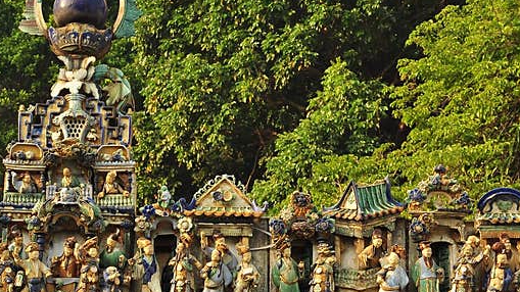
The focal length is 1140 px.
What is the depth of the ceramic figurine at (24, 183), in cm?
1143.0
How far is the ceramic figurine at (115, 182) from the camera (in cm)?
1124.2
